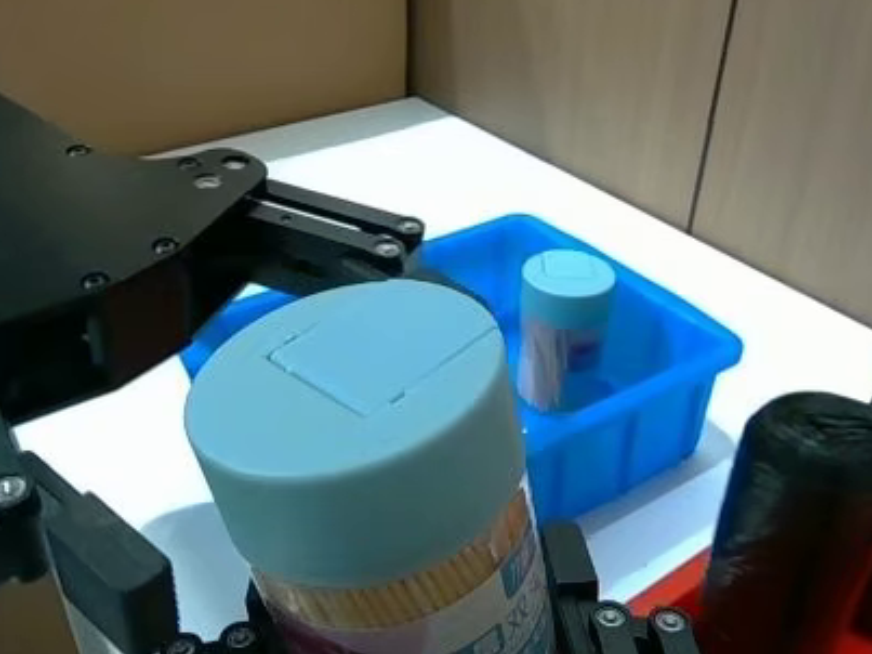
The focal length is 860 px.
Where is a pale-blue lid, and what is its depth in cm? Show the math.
Location: (353, 429)
Opposite edges: (211, 484), (509, 385)
Size in pixels = √((509 - 211)² + (484 - 385)²) = 314 px
Real size ≈ 4.2 cm
Distance = focal length · real size / size in pixels = 860 · 4.2 / 314 = 11.5 cm
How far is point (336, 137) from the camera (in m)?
0.838
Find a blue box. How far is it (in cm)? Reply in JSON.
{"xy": [589, 455], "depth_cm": 39.7}
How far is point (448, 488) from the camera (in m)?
0.109
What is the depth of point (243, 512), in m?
0.111
